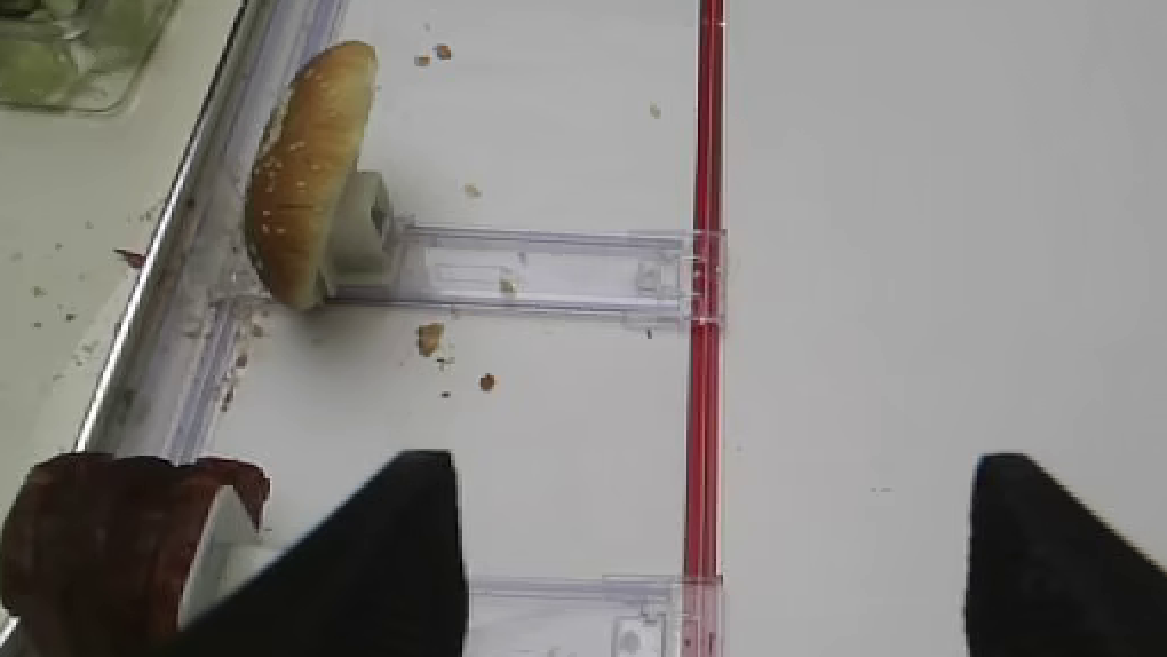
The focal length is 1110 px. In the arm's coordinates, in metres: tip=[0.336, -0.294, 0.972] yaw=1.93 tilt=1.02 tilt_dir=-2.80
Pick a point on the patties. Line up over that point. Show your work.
Patties: pixel (106, 552)
Where the gripper would land: below the image
Gap right in the image ≈ -0.141 m
Gap up in the image ≈ 0.056 m
Image right, in the arm's axes = (cos(yaw), sin(yaw)) = (cos(1.93), sin(1.93)) = (-0.352, 0.936)
Image up, in the arm's axes = (-sin(yaw), cos(yaw)) = (-0.936, -0.352)
Move = gap right · image right + gap up · image up = -0.141 · (-0.352, 0.936) + 0.056 · (-0.936, -0.352) = (-0.003, -0.152) m
Target = tip + move = (0.336, -0.294) + (-0.003, -0.152) = (0.333, -0.446) m
Length of the move = √((-0.003)² + (-0.152)²) = 0.152 m
Lined up before moving (within 0.02 m)? 0.152 ≥ 0.02, so no
